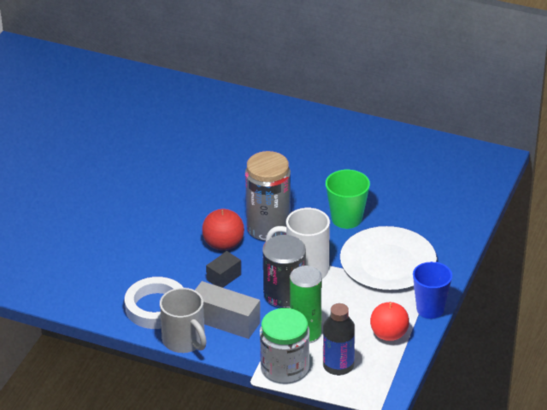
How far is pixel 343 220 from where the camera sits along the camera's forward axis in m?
3.167

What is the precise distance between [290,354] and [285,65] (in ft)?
2.692

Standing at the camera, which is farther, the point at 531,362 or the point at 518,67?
the point at 531,362

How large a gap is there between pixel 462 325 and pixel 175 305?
0.943 metres

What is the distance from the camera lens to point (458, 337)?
12.232 ft

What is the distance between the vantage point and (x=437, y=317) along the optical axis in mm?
2992

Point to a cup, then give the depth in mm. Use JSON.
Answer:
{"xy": [347, 197], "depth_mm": 3119}

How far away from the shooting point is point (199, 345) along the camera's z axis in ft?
9.523

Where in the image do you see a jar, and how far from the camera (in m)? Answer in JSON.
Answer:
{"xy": [267, 193], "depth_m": 3.079}

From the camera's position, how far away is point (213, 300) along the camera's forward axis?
2955 mm

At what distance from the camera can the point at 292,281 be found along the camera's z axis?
2873mm

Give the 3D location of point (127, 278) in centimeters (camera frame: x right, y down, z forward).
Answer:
(-25.9, 13.0, 308.1)

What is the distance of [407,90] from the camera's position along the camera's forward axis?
3.381 metres

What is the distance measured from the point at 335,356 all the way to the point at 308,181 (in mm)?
524

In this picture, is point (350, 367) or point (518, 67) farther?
point (518, 67)

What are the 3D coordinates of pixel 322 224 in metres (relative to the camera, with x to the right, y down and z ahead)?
(0.087, 0.034, 3.056)

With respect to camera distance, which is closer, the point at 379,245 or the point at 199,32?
the point at 379,245

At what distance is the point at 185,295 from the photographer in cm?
294.4

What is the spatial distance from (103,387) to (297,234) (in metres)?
1.264
